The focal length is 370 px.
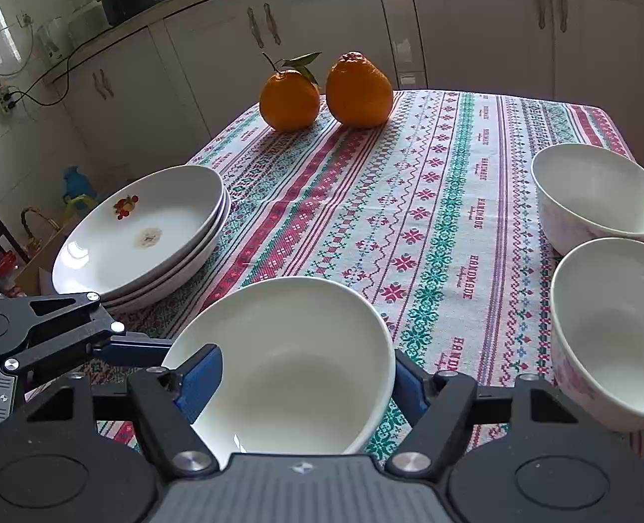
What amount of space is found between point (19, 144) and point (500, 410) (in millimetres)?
1924

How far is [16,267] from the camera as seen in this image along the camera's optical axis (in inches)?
43.00

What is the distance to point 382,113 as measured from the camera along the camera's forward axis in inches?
15.88

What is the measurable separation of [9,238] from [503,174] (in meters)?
1.524

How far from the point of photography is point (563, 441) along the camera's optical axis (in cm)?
5.4

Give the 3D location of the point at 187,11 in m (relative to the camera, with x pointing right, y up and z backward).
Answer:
(-0.427, 0.825, -0.959)

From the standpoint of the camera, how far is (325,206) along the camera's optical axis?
1.059ft

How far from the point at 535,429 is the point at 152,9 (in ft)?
4.624

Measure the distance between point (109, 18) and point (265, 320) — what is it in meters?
1.516

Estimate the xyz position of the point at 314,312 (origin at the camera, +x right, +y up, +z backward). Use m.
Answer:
(-0.003, -0.022, -0.162)

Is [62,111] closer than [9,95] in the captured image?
No

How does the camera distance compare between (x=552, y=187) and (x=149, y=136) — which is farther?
(x=149, y=136)

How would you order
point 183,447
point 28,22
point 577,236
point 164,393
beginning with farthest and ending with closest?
point 28,22
point 577,236
point 164,393
point 183,447

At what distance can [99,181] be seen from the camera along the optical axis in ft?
5.399

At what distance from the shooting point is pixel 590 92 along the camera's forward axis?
75.4cm

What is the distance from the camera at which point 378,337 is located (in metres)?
0.135

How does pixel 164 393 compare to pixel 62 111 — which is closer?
pixel 164 393

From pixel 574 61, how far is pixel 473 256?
36.11 inches

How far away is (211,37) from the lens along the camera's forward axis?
3.345 ft

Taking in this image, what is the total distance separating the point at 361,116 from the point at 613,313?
1.089 ft

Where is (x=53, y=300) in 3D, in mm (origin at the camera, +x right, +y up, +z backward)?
(-143, -21, -160)

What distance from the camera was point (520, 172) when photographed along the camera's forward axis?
30.6 cm

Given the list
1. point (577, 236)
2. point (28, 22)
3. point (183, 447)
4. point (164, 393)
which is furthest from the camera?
point (28, 22)
